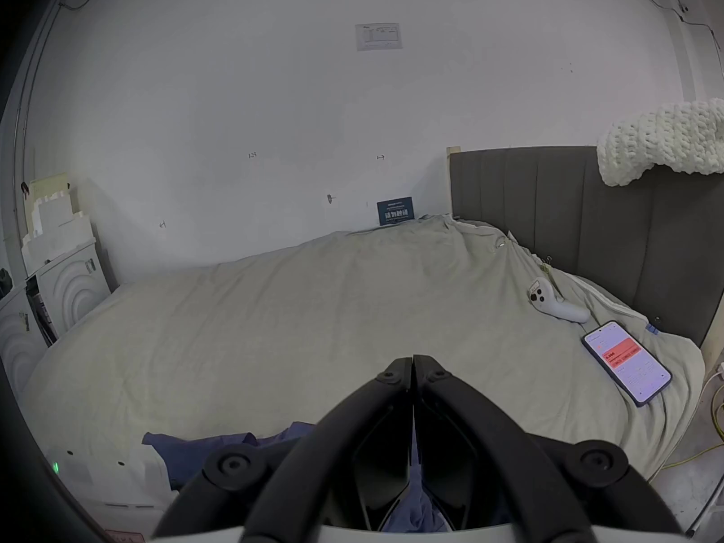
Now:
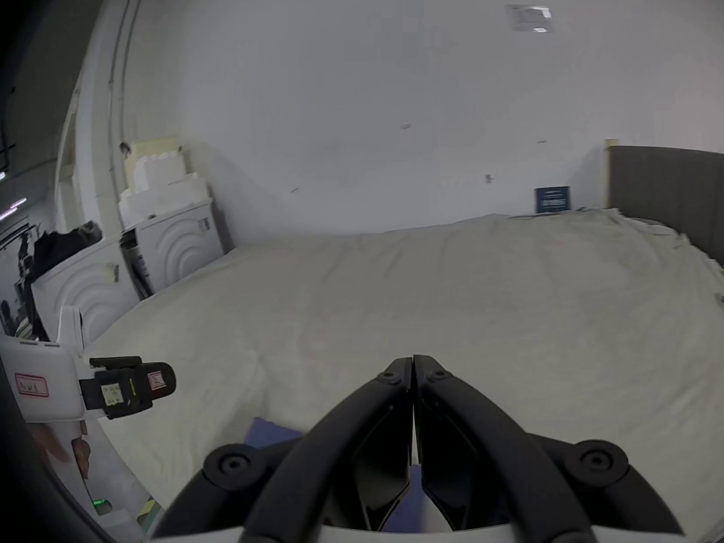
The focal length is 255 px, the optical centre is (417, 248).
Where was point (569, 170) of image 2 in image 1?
[412, 181]
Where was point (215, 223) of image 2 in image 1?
[100, 263]
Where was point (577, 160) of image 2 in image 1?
[418, 171]
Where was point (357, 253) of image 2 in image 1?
[207, 284]
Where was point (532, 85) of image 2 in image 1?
[371, 103]
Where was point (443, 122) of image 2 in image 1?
[285, 148]
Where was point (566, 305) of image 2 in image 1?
[347, 318]
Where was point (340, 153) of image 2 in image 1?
[197, 186]
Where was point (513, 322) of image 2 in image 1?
[295, 337]
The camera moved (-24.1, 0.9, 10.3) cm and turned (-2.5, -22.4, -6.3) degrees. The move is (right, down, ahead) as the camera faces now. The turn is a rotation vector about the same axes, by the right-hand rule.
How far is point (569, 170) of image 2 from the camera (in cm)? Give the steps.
Match in image 1: (412, 181)
Lens distortion: too large to triangulate
Depth by eye ≈ 103.5 cm
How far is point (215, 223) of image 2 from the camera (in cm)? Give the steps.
Match in image 1: (100, 263)
Lens distortion: too large to triangulate
Depth by eye ≈ 127.3 cm
